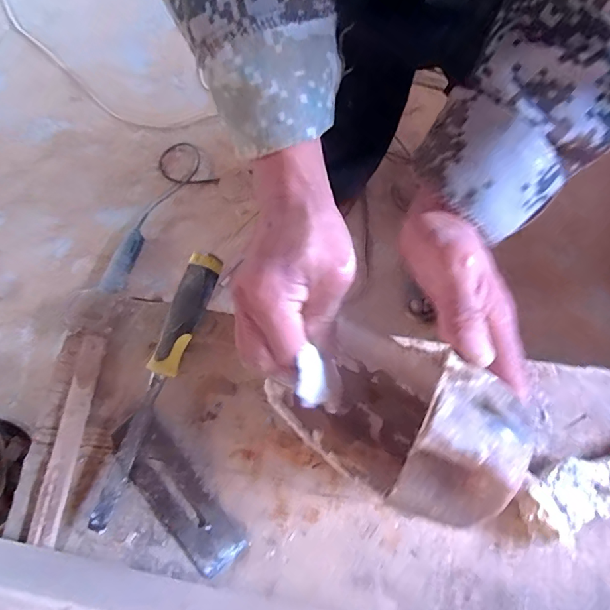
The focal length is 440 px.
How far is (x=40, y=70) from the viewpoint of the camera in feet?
4.684

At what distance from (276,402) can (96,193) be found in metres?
1.168

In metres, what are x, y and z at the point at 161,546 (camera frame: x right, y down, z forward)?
(-0.127, 0.213, 0.387)

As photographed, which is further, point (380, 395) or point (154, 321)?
point (154, 321)

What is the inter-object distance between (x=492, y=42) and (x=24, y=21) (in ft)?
5.414

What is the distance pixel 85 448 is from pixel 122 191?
1.022m

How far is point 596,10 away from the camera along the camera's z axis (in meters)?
0.234

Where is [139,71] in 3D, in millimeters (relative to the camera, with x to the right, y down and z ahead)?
(-510, -719, 1349)

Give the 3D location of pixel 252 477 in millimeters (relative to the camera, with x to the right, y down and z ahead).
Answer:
(-47, 155, 393)

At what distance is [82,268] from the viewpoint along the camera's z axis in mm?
1202

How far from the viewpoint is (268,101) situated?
28.2 cm

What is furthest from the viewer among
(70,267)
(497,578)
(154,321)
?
(70,267)

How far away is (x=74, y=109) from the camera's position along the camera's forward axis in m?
1.304

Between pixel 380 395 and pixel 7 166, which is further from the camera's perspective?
pixel 7 166

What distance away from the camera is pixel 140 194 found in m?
1.250

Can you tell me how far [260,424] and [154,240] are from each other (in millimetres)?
919

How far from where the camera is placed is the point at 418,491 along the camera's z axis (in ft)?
0.720

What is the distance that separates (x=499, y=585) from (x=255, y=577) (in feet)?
0.670

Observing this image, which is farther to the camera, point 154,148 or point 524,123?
point 154,148

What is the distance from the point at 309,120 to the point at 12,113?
1.502m

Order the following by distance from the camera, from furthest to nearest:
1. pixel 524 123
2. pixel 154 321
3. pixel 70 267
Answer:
1. pixel 70 267
2. pixel 154 321
3. pixel 524 123

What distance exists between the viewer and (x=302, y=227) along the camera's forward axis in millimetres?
276

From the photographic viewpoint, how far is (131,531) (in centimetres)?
39.2
